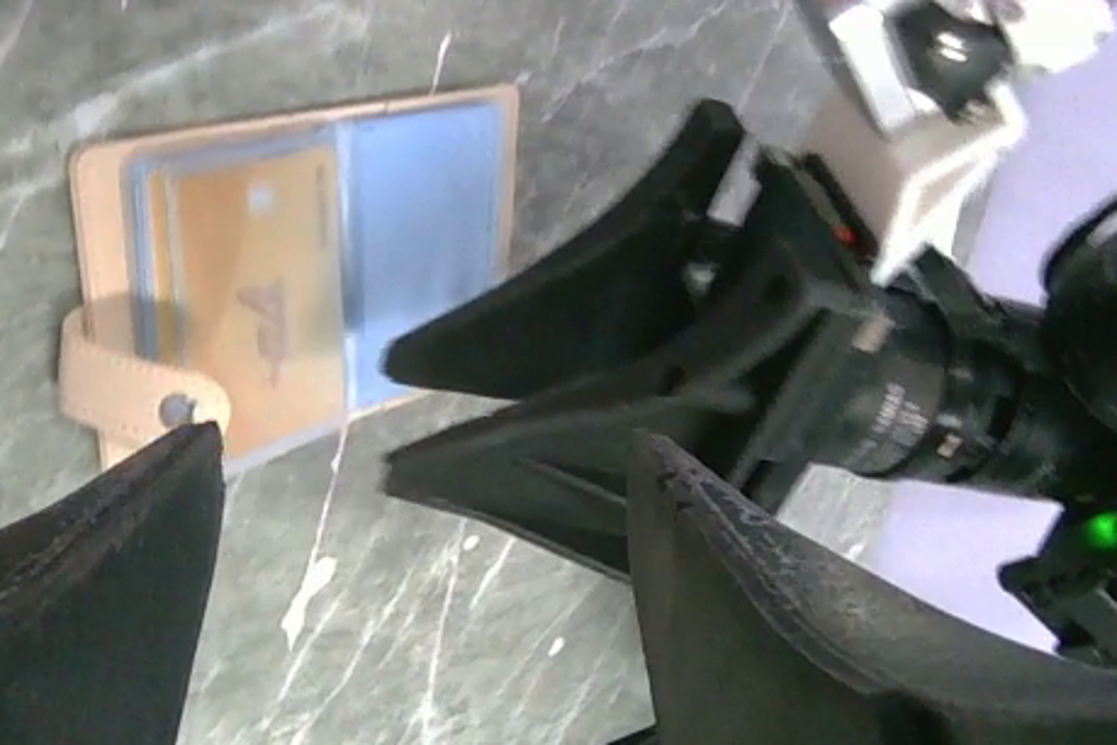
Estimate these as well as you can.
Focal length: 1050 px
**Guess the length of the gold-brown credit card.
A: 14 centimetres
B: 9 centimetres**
B

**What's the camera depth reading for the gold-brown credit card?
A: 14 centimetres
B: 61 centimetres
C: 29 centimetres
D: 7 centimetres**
C

